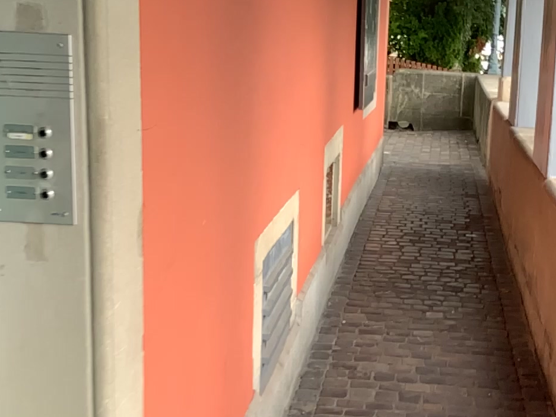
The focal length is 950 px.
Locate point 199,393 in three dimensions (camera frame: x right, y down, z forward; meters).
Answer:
(-0.17, 0.40, 2.05)

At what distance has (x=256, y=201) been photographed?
273cm

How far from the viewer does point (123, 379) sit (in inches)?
61.8

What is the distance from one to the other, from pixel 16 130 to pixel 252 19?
1.17 m

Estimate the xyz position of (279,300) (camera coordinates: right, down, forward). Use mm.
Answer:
(5, 312, 3250)

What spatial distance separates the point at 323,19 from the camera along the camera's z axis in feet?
13.8

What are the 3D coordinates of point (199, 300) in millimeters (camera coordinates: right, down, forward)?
(-164, 193, 2022)

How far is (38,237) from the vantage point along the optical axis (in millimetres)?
1478

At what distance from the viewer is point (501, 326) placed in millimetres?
4345

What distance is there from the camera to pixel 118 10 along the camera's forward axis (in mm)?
1464

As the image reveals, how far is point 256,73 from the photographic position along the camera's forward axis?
8.60 feet

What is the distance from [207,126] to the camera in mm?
2053

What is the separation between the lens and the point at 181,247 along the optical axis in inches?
73.6
